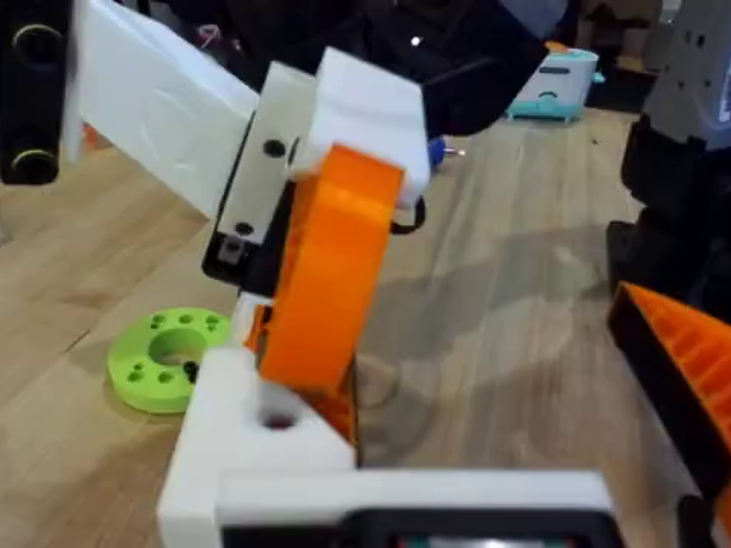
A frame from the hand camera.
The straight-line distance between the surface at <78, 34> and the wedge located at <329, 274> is 18.7 cm.
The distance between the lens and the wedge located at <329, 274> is 11.8 cm.
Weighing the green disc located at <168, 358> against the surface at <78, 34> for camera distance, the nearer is the surface at <78, 34>.
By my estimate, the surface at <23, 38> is 22.5 cm from the camera.
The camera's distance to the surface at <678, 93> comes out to 39.9 cm.
